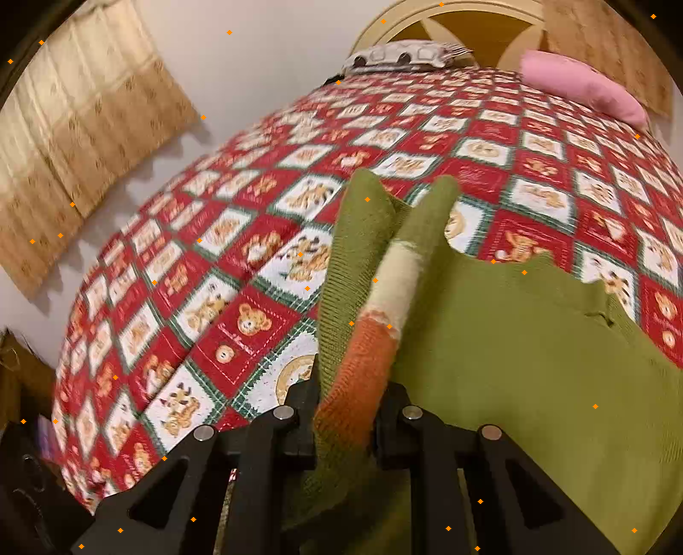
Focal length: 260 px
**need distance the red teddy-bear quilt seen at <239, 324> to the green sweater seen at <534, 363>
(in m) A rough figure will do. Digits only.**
0.23

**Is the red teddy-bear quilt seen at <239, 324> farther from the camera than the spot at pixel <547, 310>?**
Yep

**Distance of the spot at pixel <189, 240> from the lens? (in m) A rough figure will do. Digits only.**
0.35

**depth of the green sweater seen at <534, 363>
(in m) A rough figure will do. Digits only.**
0.13

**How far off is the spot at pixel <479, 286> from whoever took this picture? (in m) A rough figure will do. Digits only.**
0.17

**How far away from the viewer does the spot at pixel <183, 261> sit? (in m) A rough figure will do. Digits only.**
0.32

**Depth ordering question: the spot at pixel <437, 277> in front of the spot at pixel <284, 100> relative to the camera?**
Yep

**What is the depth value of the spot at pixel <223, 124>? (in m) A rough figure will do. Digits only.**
1.27

